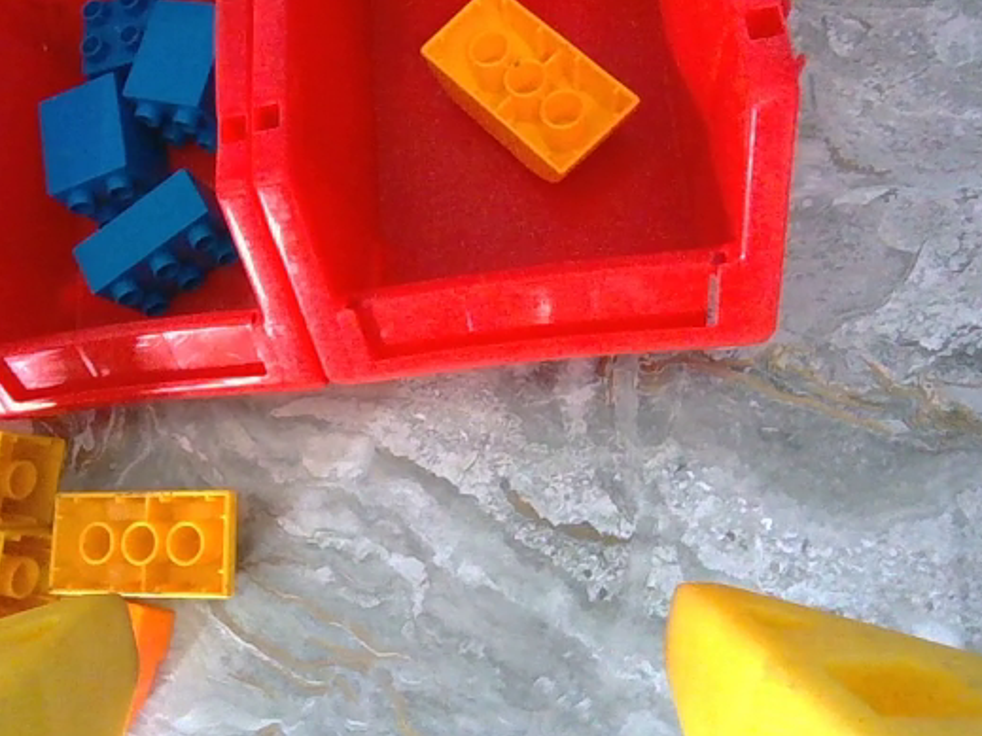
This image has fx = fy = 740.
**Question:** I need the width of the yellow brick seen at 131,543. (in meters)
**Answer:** Approx. 0.031m

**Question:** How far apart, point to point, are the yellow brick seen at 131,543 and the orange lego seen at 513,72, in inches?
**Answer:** Approx. 7.4in

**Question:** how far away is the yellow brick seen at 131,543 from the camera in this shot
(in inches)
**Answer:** Approx. 9.1in

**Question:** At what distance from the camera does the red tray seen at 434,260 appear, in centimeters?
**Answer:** Approx. 24.2cm

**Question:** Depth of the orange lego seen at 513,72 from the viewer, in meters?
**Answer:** Approx. 0.227m

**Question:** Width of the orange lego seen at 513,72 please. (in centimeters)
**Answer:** Approx. 3.5cm

